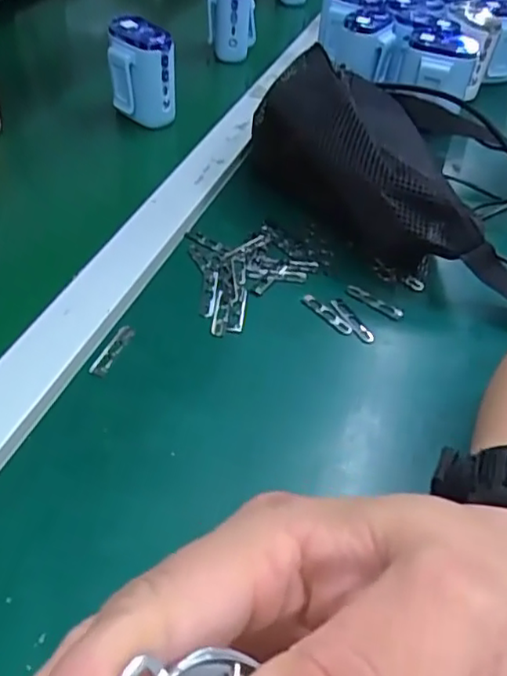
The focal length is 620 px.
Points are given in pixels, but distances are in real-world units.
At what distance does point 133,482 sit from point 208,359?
0.317ft

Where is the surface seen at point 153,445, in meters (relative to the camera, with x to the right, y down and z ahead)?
(-0.055, 0.059, 0.339)

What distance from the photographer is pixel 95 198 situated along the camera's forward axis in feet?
2.160

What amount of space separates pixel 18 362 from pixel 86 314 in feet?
0.179

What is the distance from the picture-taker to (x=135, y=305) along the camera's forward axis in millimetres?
410

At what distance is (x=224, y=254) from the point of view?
1.499 ft

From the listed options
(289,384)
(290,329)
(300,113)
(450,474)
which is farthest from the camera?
(300,113)

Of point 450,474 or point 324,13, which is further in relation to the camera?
point 324,13

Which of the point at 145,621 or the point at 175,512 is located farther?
the point at 175,512

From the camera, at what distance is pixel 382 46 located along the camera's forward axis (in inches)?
24.17

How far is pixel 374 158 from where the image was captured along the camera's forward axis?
433 millimetres

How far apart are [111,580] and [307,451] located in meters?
0.121

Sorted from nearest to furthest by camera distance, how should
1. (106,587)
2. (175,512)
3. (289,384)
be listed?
(106,587) → (175,512) → (289,384)

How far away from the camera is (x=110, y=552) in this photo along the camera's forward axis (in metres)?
0.296

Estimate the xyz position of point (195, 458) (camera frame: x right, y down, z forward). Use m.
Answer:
(-0.031, 0.065, 0.335)

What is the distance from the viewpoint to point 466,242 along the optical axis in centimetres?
42.2

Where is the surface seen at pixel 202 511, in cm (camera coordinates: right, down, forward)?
(-2.6, 8.8, 31.5)

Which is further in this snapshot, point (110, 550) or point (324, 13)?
point (324, 13)

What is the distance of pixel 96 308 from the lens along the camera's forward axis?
404 millimetres

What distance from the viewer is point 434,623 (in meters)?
0.112

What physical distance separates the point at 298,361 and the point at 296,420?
47mm

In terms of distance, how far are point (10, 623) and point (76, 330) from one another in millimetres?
175

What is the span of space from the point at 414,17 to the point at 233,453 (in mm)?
524
